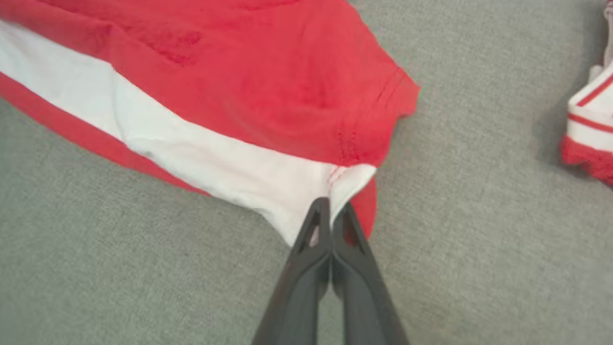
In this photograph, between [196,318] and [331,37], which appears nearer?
[196,318]

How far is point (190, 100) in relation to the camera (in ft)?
0.640

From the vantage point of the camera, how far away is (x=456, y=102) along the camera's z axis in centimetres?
19.5

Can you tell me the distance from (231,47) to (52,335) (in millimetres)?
209

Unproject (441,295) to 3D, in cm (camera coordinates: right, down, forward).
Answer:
(7.2, 6.6, 15.7)

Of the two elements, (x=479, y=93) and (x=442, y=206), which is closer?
(x=442, y=206)

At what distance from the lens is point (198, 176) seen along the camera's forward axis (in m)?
0.176

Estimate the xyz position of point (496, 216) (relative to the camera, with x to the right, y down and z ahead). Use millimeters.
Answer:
(108, 25, 166)

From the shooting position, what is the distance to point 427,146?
18.6cm

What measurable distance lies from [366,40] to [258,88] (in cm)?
7.7

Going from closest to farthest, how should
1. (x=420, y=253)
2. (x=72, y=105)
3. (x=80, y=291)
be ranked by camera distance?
(x=420, y=253), (x=80, y=291), (x=72, y=105)

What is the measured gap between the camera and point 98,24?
21.7cm

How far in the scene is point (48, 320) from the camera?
18.8cm

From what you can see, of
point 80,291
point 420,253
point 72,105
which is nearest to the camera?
point 420,253

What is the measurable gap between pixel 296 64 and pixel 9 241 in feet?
0.720

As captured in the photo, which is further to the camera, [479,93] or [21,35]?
[21,35]

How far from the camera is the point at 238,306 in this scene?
0.171m

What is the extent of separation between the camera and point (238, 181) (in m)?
0.171

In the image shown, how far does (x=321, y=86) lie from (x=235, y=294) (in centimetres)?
13.2

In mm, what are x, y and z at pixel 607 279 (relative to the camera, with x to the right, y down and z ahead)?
(166, 59, 149)

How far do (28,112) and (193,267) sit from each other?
0.168m

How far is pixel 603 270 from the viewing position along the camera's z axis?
15.0cm

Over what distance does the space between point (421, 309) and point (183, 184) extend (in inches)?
6.14
